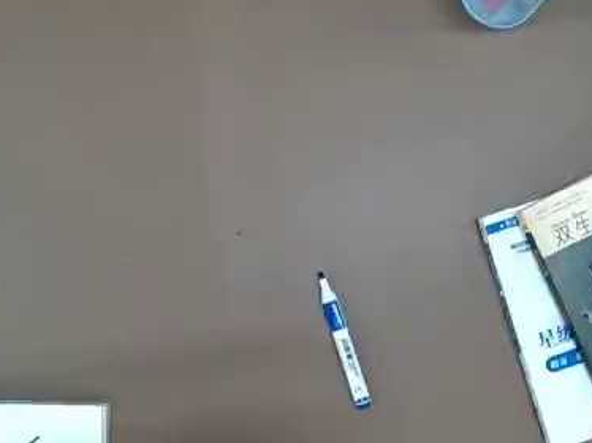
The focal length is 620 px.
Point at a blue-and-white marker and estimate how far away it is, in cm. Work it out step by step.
Position in the image: (330, 302)
Opposite edges: (320, 272), (364, 407)
Size in pixels = √((364 - 320)² + (407 - 272)²) = 142 px
Real size ≈ 13.6 cm
Depth = focal length · real size / size in pixels = 620 · 13.6 / 142 = 59.4 cm
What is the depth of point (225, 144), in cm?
58.6
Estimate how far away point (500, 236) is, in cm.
58.5
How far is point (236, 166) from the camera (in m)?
0.587
